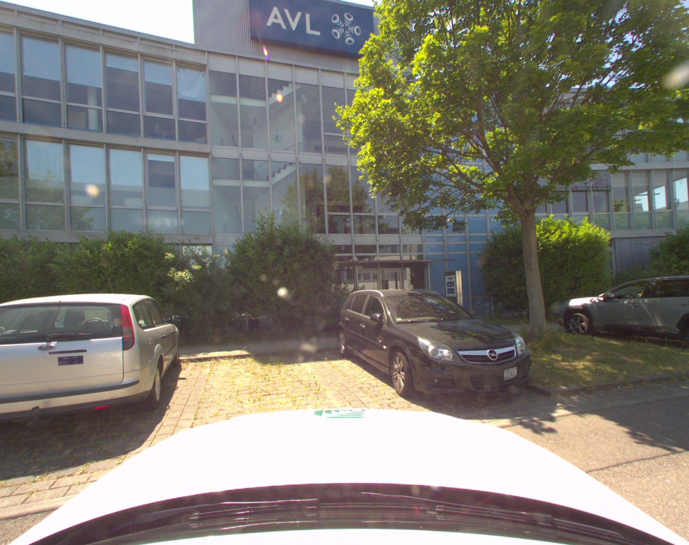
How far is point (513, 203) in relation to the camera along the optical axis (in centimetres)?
768

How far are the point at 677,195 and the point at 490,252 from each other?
43.4ft

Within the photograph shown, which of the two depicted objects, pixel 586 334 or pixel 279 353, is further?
pixel 586 334

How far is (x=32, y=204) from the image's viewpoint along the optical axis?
430 inches

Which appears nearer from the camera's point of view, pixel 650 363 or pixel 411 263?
pixel 650 363

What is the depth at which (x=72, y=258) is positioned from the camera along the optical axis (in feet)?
26.4

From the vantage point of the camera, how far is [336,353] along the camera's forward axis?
7.60m

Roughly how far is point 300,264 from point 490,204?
6371 mm

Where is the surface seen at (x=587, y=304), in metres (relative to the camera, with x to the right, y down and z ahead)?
(6.67, 0.89, 9.08)

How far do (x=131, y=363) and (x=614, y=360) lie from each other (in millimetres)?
7396

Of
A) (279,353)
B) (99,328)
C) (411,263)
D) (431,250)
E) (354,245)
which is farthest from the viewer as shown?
(411,263)

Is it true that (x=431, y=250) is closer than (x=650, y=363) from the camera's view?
No

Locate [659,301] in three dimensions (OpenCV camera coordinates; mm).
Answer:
(7085, 660, 7496)

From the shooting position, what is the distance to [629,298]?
26.6 ft

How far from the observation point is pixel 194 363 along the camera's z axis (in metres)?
6.76

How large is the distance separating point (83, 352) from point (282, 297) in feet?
23.9

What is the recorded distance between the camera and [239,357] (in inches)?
280

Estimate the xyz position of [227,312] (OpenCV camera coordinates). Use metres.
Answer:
(-3.31, 1.11, 8.93)

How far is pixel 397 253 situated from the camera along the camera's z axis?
58.2 ft

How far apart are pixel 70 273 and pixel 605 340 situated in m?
13.2

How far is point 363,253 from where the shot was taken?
14980 millimetres

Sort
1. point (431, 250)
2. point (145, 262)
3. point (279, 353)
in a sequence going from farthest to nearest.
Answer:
point (431, 250), point (145, 262), point (279, 353)

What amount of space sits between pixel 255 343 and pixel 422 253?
9.94m
